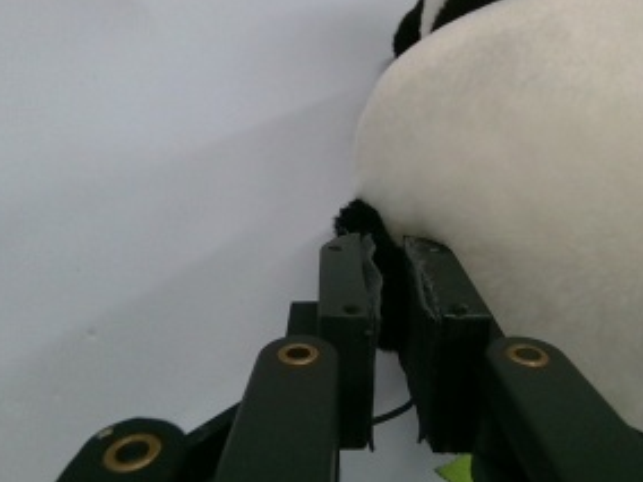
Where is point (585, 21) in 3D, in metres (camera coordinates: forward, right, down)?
(0.116, 0.064, -0.053)

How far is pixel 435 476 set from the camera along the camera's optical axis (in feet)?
0.48

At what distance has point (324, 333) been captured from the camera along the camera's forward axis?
3.12 inches

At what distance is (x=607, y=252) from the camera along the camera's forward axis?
0.11 meters

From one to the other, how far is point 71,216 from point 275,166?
0.08 meters

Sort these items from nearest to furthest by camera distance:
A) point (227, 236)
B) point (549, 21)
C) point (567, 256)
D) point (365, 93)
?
point (567, 256), point (549, 21), point (227, 236), point (365, 93)

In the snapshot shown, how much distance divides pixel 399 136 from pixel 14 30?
0.574 feet

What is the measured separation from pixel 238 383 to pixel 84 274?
5.7 cm

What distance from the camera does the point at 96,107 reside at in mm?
190

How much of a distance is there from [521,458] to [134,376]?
4.42 inches

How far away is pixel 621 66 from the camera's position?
112 millimetres

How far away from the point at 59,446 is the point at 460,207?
114mm

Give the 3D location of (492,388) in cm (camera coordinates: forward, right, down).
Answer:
(6.7, 2.4, 2.1)

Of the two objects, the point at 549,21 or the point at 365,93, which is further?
the point at 365,93

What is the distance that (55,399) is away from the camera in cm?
13.0

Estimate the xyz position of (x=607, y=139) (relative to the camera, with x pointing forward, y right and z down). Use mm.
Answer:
(109, 65, -23)

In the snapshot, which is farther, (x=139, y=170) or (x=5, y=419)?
(x=139, y=170)

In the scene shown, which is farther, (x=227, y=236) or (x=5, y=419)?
(x=227, y=236)

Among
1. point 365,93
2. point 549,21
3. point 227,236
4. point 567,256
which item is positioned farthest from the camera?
point 365,93

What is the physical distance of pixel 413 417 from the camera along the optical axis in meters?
0.15

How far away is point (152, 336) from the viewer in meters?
0.15

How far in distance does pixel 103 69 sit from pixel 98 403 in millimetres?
135

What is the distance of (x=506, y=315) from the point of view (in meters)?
0.10
